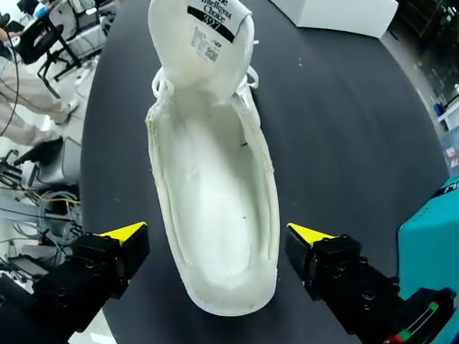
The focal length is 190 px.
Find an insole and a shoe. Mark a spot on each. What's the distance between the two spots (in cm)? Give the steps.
Insole: pixel (209, 167), depth ≈ 19.7 cm
Shoe: pixel (207, 144), depth ≈ 20.2 cm
Difference in the image plane ≈ 2.5 cm
Depth difference = 20.2 - 19.7 = 0.5 cm
Total distance = sqrt(difference in the image plane^2 + depth difference^2) = sqrt(2.5^2 + 0.5^2) = 2.5 cm
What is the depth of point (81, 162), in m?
0.222
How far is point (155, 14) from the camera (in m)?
0.079
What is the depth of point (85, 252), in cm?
6.3
